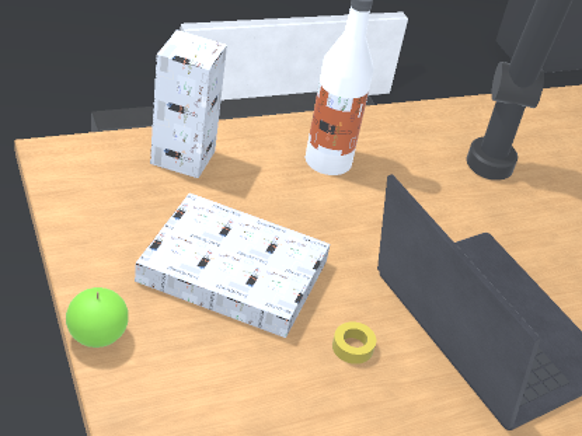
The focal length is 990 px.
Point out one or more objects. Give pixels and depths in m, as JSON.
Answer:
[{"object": "laptop", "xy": [485, 316], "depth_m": 1.167}, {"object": "box", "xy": [187, 103], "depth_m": 1.422}, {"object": "bottle", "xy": [342, 94], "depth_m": 1.452}]

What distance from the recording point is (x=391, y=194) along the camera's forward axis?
1.274 metres

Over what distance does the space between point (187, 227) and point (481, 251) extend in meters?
0.435

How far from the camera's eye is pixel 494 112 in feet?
5.093

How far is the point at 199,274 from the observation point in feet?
4.301

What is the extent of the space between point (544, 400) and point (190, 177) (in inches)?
24.28

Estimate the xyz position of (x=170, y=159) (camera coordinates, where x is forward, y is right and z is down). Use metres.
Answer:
(1.498, -0.179, -0.088)

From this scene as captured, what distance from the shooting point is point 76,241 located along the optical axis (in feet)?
4.516

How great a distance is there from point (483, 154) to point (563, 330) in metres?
0.359

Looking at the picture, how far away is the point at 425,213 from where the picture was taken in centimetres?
122.0

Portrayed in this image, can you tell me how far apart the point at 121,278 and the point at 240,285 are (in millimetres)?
161

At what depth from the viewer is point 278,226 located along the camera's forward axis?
1.398 meters

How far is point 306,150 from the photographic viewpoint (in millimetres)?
1572

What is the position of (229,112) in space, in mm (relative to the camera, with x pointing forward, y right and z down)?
(2630, -162, -278)

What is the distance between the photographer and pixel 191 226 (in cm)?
137.5
